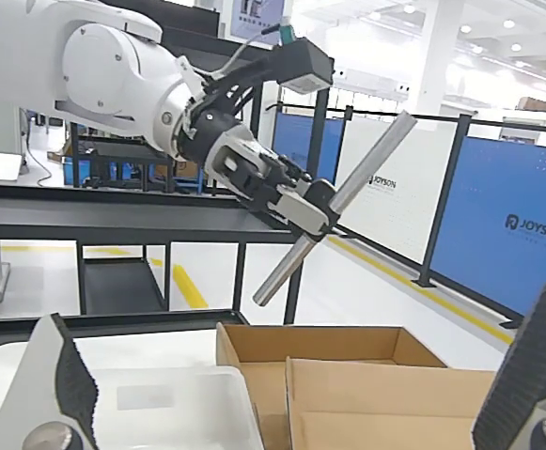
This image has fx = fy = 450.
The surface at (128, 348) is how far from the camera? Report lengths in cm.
66.9 cm
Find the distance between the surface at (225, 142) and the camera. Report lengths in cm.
40.4 cm
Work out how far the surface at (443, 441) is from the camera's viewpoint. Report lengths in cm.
38.6 cm
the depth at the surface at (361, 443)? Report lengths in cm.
37.9 cm
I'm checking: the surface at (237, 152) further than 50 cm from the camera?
no
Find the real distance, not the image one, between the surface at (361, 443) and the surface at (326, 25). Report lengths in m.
5.326 m
